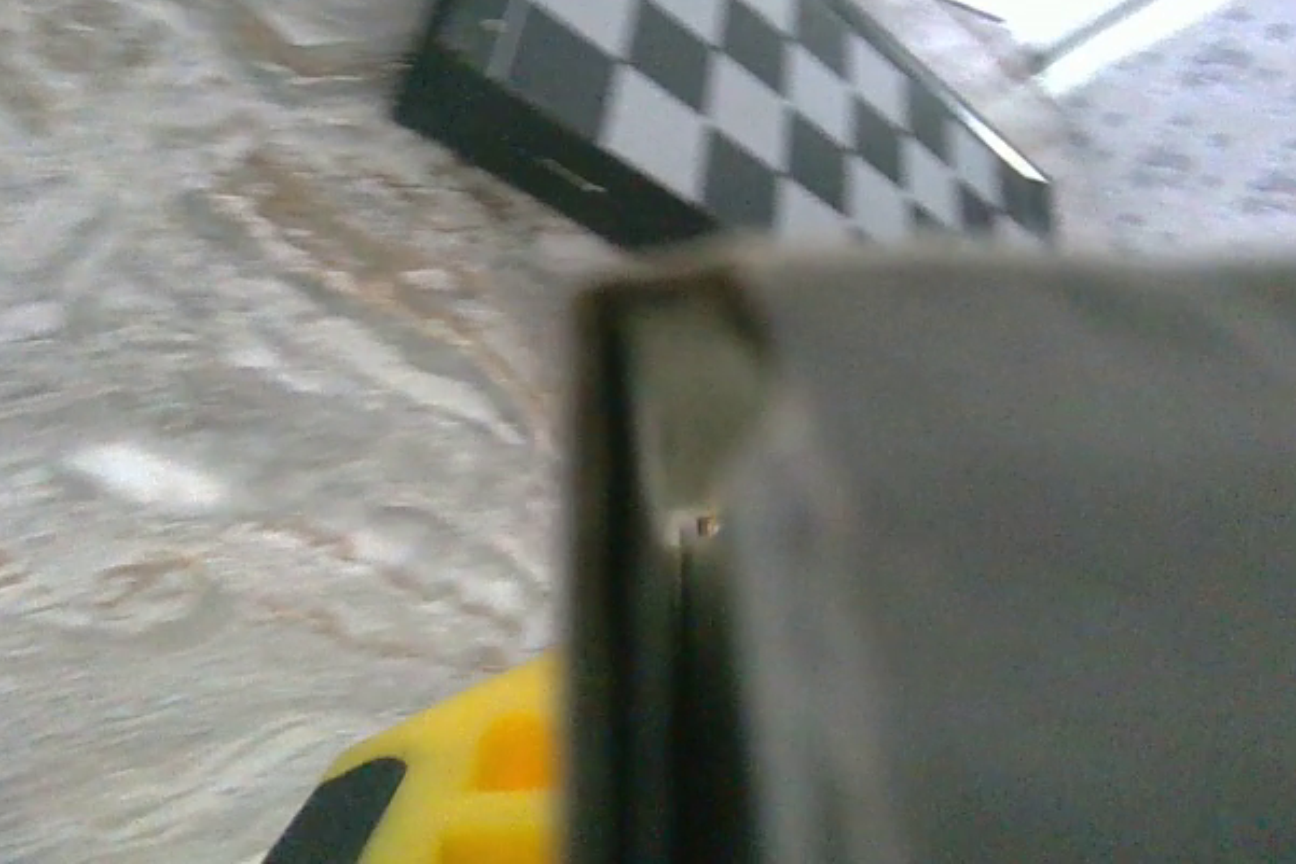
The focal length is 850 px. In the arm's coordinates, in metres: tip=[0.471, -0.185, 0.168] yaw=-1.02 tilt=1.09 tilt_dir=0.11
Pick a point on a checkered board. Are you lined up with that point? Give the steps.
Checkered board: pixel (626, 54)
Where the gripper would land if it went straight down: (276, 730)
Gap right in the image ≈ 0.060 m
Gap up in the image ≈ 0.217 m
Image right, in the arm's axes = (cos(yaw), sin(yaw)) = (cos(-1.02), sin(-1.02)) = (0.523, -0.852)
Image up, in the arm's axes = (-sin(yaw), cos(yaw)) = (0.852, 0.523)
Move = gap right · image right + gap up · image up = 0.060 · (0.523, -0.852) + 0.217 · (0.852, 0.523) = (0.216, 0.062) m
New position = tip + move = (0.471, -0.185) + (0.216, 0.062) = (0.687, -0.123) m
Distance to move = √(0.216² + 0.062²) = 0.225 m
Lined up (within 0.02 m)? 0.225 ≥ 0.02, so no
